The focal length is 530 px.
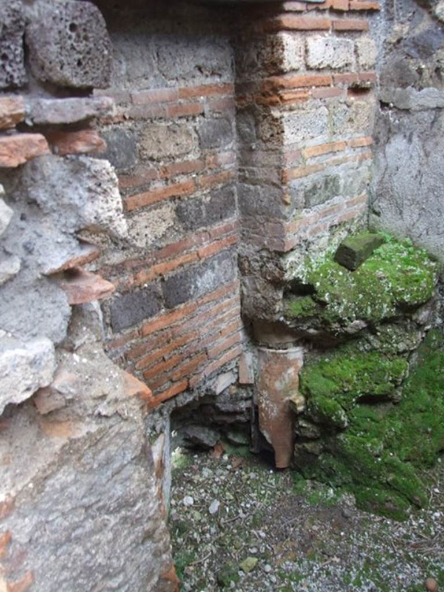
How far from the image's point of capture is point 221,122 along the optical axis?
226 cm

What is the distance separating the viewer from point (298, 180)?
2.35m

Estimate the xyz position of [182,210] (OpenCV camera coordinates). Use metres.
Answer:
(-0.16, -0.35, 2.20)

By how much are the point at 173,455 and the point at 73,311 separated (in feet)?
6.64

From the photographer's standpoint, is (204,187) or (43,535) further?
(204,187)

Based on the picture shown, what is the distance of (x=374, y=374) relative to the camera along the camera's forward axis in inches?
104

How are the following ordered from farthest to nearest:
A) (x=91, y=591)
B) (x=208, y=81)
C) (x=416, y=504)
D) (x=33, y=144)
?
(x=416, y=504)
(x=208, y=81)
(x=91, y=591)
(x=33, y=144)

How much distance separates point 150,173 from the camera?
2.01m

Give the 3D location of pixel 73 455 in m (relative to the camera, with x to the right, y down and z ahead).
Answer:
(-0.34, 0.36, 1.21)

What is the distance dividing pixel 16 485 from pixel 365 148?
7.61ft

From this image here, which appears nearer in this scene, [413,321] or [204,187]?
[204,187]

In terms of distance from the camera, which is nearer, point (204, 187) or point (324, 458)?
point (204, 187)

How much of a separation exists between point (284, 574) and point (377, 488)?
0.62 m

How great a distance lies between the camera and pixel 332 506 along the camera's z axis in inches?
106

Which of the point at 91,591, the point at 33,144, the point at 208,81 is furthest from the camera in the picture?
the point at 208,81

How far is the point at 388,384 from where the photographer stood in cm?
262

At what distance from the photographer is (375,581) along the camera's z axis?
2336 millimetres

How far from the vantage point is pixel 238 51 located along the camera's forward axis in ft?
7.26

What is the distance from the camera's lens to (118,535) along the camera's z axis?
1.33 metres

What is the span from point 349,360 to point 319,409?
11.5 inches

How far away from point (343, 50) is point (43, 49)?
1.72 meters

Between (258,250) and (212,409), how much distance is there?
39.8 inches

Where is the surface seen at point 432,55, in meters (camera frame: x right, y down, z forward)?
(0.99, -1.13, 2.51)
